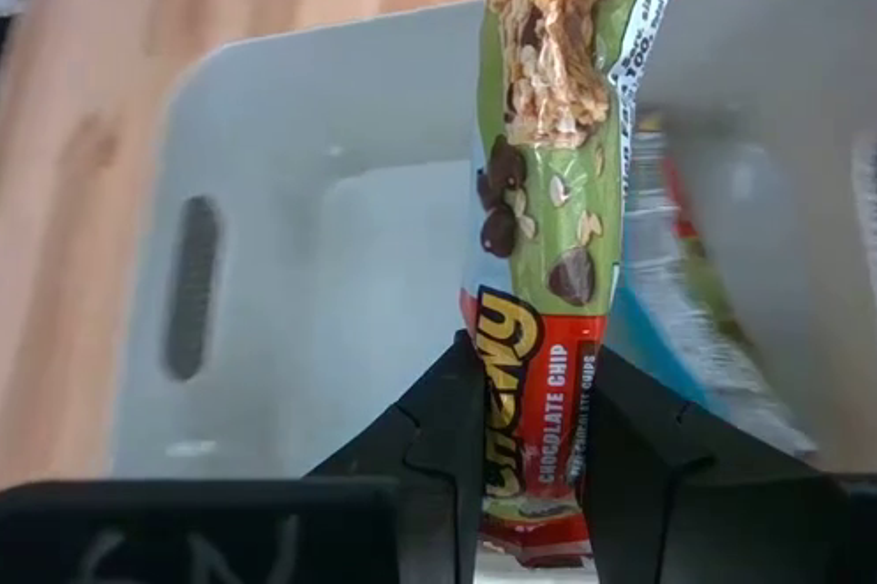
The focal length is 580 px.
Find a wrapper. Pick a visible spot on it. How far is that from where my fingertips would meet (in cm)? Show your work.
Where the fingertips would meet: at (537, 361), depth ≈ 10.9 cm
Wrapper: at (576, 0), depth ≈ 8.0 cm
Forward = object depth − fingertip depth = 8.0 − 10.9 = -2.9 cm
Right of the fingertips ≈ 0.3 cm
Down from the fingertips ≈ -5.5 cm
Distance = √(forward² + right² + down²) = √((-2.9)² + 0.3² + (-5.5)²) = 6.2 cm
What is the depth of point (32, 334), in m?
0.266
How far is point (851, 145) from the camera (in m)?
0.146
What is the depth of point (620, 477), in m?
0.075
